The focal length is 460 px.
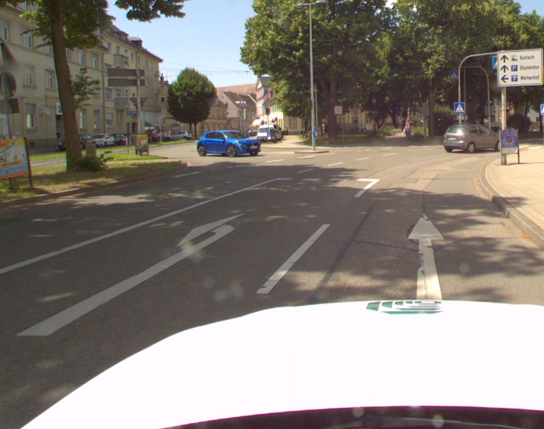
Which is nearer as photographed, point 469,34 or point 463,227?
point 463,227

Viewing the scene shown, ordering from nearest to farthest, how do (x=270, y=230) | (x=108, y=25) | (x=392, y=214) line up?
(x=270, y=230) → (x=392, y=214) → (x=108, y=25)

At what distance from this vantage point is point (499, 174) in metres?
12.2

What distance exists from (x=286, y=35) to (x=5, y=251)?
31.6m

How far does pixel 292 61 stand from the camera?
33728 millimetres

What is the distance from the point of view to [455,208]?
819 centimetres

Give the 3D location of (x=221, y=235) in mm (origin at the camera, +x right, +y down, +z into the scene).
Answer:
(-635, 271, 7237)

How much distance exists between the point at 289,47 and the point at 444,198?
90.8 ft

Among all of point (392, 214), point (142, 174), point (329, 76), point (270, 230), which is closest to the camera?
point (270, 230)

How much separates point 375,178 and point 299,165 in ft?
20.3

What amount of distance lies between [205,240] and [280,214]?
1.97 metres

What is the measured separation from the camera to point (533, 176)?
36.3 feet

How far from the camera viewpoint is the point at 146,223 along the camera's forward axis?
28.1ft

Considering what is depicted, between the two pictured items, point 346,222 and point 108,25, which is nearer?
point 346,222

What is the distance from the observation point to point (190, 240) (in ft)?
23.6

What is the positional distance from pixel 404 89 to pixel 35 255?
38.2m

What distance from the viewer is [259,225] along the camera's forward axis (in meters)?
7.81

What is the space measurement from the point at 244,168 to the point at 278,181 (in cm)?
499

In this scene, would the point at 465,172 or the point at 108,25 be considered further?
the point at 108,25

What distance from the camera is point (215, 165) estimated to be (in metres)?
21.2

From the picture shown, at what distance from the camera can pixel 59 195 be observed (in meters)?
12.4

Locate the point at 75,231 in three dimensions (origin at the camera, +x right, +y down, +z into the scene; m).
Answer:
(-2.86, 0.17, 8.35)

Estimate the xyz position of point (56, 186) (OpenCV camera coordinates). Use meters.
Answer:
(-5.15, -0.83, 13.58)
